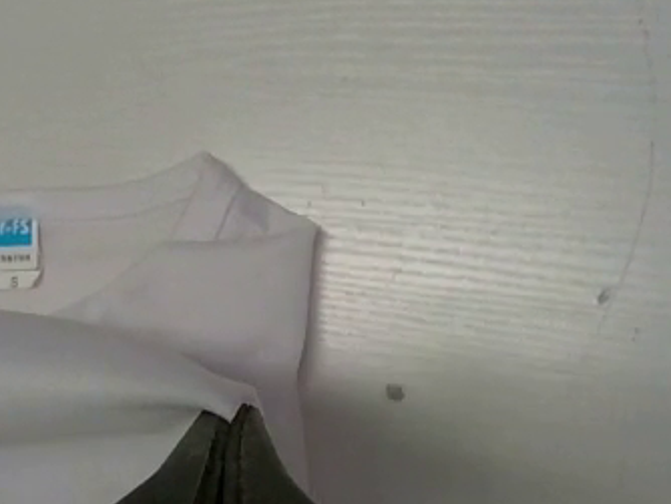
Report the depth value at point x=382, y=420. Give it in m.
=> Around 0.263m.
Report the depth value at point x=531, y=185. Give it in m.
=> Around 0.265m.
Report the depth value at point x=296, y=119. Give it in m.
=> Around 0.278m.
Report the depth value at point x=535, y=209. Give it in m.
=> Around 0.264m.
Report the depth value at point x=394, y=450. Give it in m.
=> Around 0.261m.
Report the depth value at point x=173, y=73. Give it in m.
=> Around 0.286m.
